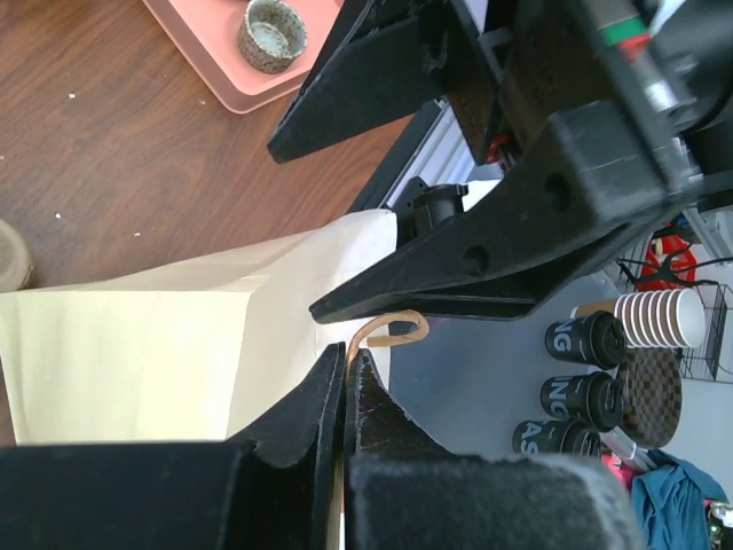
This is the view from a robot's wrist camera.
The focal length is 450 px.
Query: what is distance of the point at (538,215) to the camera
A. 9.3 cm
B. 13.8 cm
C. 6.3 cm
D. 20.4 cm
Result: A
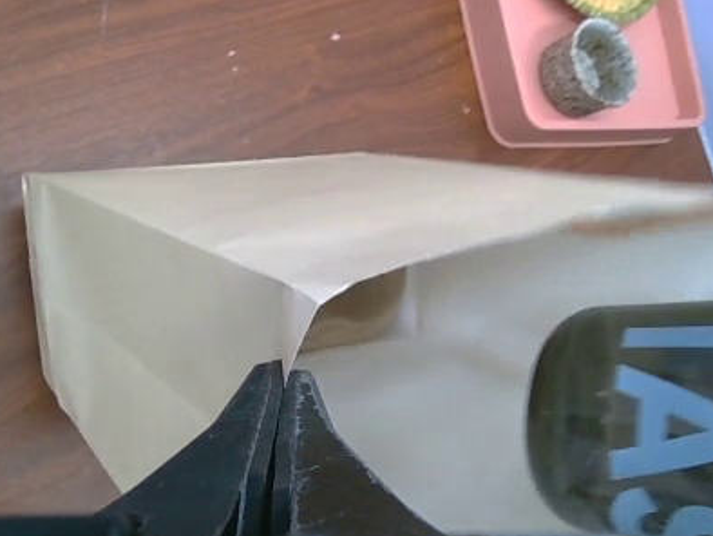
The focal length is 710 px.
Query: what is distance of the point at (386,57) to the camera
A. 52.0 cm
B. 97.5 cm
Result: A
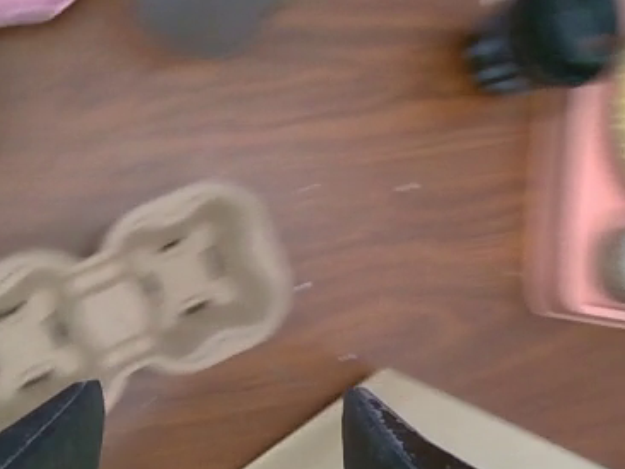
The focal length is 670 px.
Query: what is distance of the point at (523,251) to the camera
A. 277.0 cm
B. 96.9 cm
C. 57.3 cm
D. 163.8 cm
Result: C
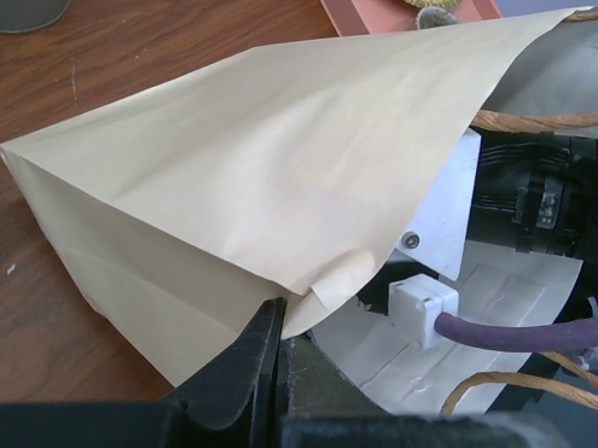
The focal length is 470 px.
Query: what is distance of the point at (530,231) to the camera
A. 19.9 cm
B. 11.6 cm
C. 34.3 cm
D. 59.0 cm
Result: A
